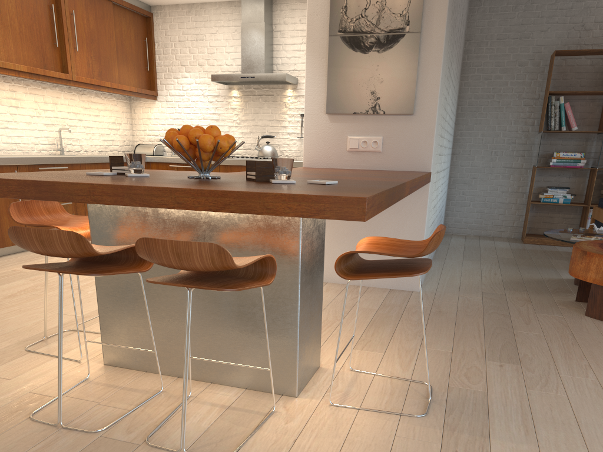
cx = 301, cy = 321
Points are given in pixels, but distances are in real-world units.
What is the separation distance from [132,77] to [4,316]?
4.70 m

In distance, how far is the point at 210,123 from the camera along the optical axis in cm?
704

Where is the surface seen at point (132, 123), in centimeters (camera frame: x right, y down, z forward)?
(-244, -286, 740)

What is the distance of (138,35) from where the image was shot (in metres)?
6.72

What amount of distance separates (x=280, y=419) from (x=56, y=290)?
257 centimetres

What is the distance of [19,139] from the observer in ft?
18.4

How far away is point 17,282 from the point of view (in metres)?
4.06

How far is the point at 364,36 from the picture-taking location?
12.0 ft

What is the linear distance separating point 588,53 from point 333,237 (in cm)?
416

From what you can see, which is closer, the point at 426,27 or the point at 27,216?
the point at 27,216

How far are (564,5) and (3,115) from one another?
20.9 ft

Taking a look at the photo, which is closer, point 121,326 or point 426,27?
point 121,326

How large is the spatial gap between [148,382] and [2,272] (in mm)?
2771

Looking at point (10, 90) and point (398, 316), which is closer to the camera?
point (398, 316)

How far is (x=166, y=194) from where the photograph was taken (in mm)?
1737

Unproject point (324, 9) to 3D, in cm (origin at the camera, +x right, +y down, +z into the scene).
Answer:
(16, -225, 369)

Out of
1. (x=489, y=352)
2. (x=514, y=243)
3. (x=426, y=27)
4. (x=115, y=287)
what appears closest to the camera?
(x=115, y=287)

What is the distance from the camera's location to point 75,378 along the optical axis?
242cm

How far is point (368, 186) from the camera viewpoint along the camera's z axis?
2037mm

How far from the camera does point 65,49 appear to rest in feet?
18.1

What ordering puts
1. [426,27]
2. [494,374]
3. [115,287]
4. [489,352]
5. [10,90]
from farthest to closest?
[10,90] > [426,27] > [489,352] > [494,374] > [115,287]

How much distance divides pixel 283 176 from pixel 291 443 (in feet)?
3.45

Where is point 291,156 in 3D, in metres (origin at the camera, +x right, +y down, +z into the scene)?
(-0.14, -2.20, 6.83)
